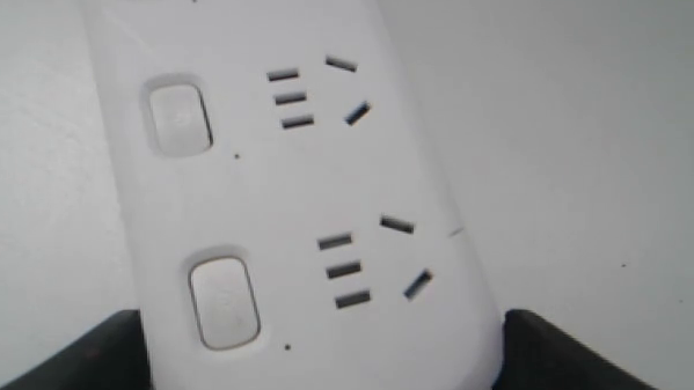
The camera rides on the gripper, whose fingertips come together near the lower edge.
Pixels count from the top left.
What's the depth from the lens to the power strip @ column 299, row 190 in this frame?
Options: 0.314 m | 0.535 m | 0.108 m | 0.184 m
0.108 m
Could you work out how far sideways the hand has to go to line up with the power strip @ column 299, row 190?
left: 0.006 m
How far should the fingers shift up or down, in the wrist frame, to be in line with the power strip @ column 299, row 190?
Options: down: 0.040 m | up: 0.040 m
up: 0.040 m
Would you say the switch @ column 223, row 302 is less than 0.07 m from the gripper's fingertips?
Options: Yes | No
Yes
